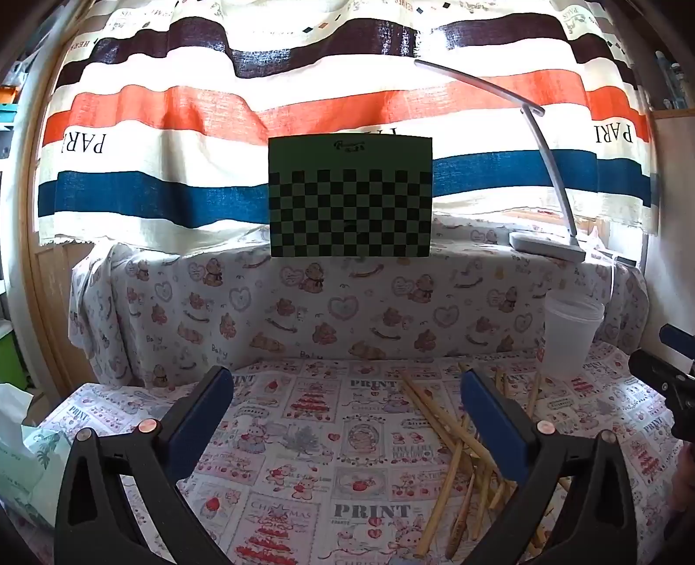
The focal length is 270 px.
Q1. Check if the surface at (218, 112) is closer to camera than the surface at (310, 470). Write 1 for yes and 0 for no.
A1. 0

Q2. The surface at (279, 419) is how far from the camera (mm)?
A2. 233 millimeters

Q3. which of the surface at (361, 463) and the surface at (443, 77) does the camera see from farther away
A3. The surface at (443, 77)

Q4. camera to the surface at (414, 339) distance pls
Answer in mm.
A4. 338 millimeters

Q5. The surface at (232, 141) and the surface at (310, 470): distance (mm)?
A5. 375 millimeters

